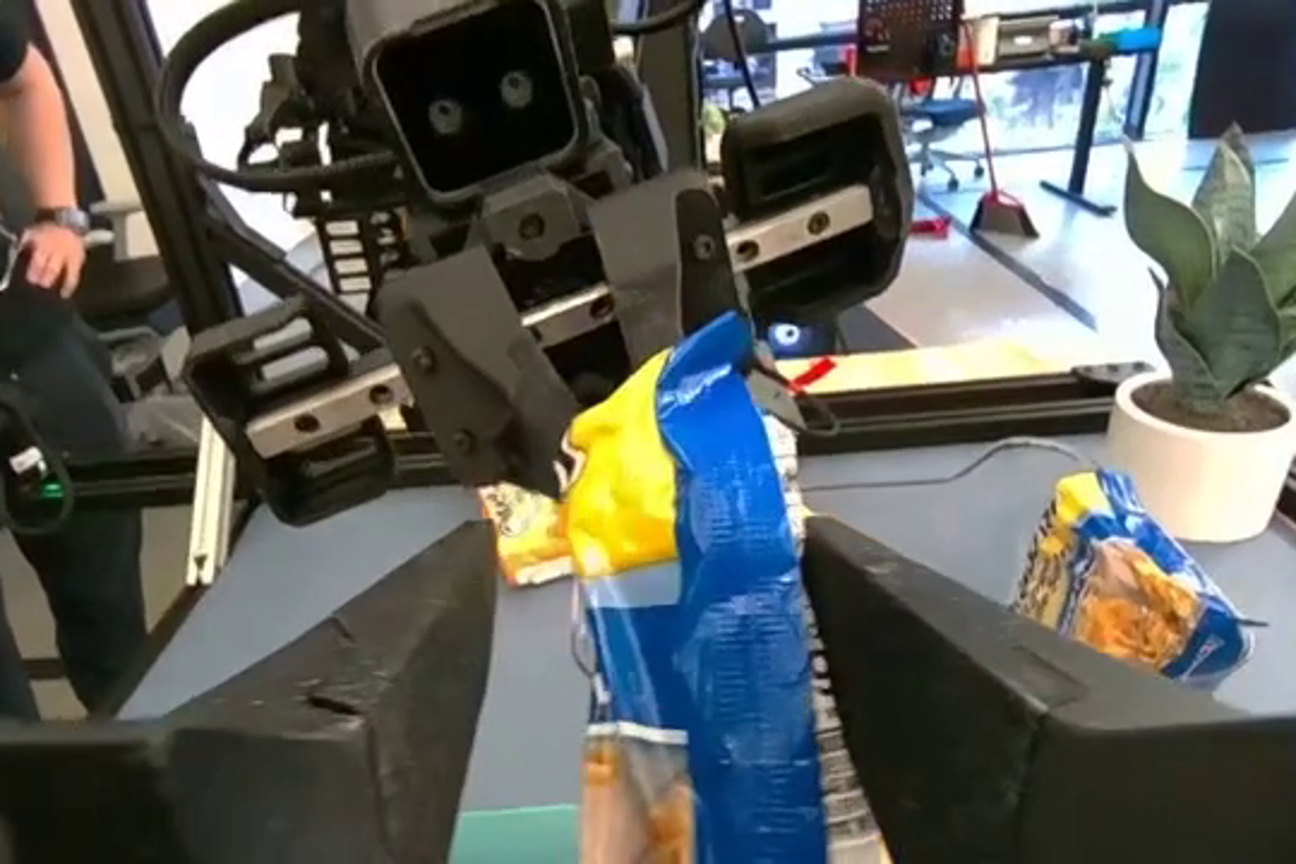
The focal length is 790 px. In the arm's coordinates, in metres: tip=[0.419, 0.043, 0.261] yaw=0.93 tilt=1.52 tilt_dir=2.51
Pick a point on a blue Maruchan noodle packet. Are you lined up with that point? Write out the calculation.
Blue Maruchan noodle packet: pixel (702, 757)
Going straight down, the gripper lands: below the picture
Offset right in the picture ≈ 0.001 m
Offset up in the picture ≈ -0.019 m, after correcting for the viewing angle (in raw pixels, the point is above the landing spot)
Picture right, in the arm's axes = (cos(yaw), sin(yaw)) = (cos(0.93), sin(0.93)) = (0.598, 0.802)
Picture up, in the arm's axes = (-sin(yaw), cos(yaw)) = (-0.802, 0.598)
Move = offset right · picture right + offset up · picture up = 0.001 · (0.598, 0.802) + (-0.019) · (-0.802, 0.598) = (0.016, -0.011) m
Goal = tip + move = (0.419, 0.043) + (0.016, -0.011) = (0.435, 0.032) m
Distance to move = √(0.016² + (-0.011)²) = 0.019 m
Lined up (within 0.02 m)? 0.019 < 0.02, so yes
